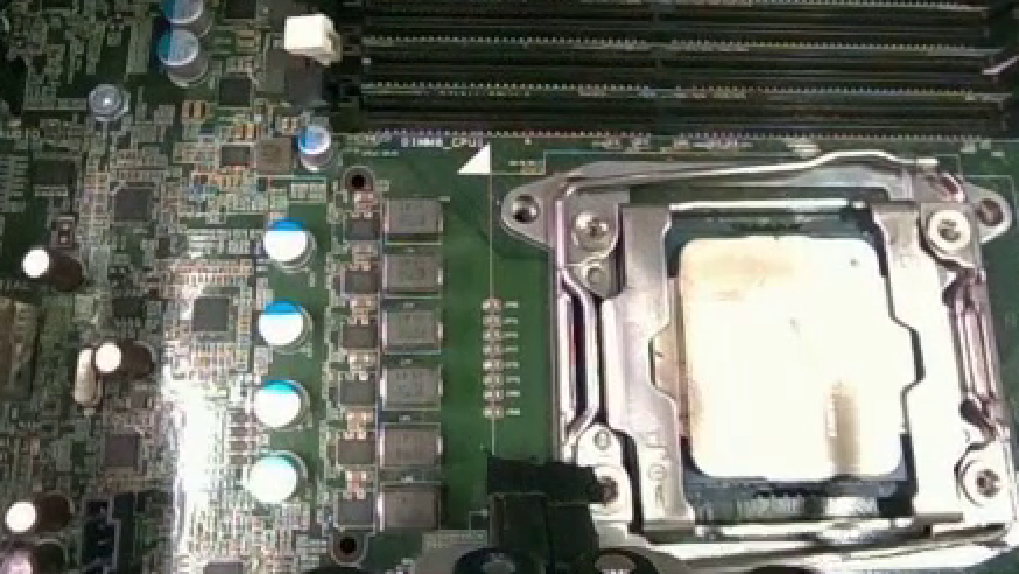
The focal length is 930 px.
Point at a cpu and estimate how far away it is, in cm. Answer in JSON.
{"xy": [807, 358], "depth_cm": 17.0}
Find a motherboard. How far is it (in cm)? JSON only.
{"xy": [444, 278], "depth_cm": 17.9}
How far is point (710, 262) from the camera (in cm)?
17.4
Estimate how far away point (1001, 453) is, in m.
0.170
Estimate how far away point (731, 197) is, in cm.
18.4
